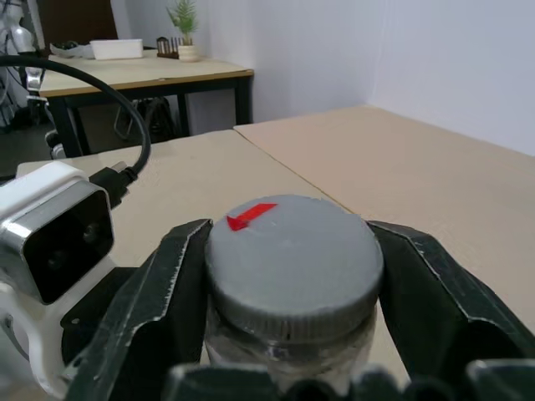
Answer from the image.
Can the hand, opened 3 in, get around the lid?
yes
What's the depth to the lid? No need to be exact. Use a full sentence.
The camera sees the lid at a depth of 3 in.
